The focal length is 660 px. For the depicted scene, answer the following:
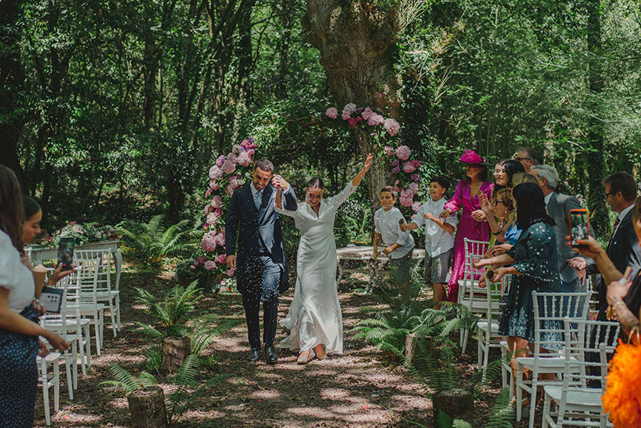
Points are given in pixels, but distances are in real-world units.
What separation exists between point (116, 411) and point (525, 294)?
3674mm

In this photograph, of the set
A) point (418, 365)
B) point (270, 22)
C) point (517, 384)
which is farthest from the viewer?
point (270, 22)

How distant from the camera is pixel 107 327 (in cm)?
886

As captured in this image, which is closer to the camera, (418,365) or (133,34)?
(418,365)

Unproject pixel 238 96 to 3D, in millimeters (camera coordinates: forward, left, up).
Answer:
(18459, 2294, 3300)

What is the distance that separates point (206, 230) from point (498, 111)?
24.6 feet

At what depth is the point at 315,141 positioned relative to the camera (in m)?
11.8

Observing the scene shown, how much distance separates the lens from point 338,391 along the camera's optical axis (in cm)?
643

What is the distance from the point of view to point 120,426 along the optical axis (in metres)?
5.44

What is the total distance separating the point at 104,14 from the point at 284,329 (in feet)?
25.0

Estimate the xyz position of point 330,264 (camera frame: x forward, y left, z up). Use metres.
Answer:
(7.25, -0.11, -0.55)

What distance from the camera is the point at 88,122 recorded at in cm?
1360

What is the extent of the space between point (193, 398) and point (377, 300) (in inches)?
214

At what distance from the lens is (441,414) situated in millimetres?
4415

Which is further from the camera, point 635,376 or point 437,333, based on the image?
point 437,333

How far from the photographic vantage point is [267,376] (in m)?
6.84

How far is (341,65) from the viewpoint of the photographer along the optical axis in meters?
11.2

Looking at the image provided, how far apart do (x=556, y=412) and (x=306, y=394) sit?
2.44 metres

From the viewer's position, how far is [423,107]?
1144cm

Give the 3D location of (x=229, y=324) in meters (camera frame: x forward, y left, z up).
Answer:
(6.96, 0.97, -1.17)

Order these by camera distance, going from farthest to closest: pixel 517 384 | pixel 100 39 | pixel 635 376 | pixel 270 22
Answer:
pixel 270 22
pixel 100 39
pixel 517 384
pixel 635 376

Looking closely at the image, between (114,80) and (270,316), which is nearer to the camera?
(270,316)

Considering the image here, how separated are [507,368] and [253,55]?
18.2 m
